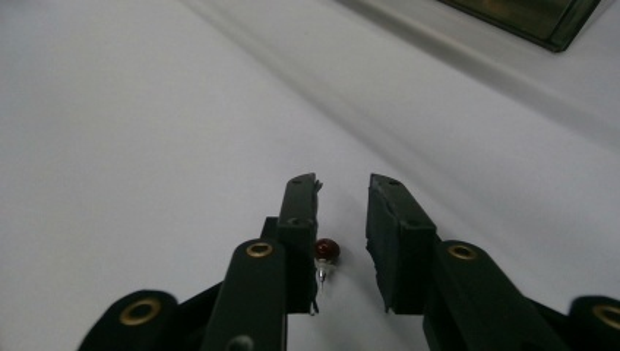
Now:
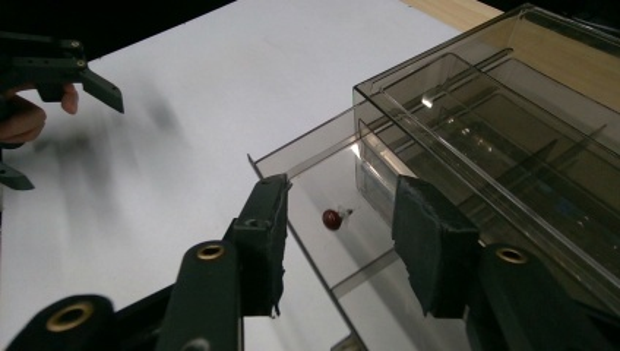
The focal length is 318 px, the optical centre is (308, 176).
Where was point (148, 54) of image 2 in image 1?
out of view
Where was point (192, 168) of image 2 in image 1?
out of view
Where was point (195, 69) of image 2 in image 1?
out of view
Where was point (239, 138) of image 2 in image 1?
out of view
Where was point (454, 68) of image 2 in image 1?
out of view
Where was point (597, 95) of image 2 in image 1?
out of view
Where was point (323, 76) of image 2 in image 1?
out of view
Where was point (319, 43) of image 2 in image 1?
out of view
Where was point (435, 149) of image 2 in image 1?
out of view
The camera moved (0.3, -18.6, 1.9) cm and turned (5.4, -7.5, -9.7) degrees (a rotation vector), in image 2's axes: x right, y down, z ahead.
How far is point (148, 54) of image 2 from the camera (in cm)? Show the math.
In image 1: out of view, so can't triangulate
Depth by eye: about 42.3 cm
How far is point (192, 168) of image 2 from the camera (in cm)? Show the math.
In image 1: out of view, so can't triangulate
Depth by eye: about 29.7 cm
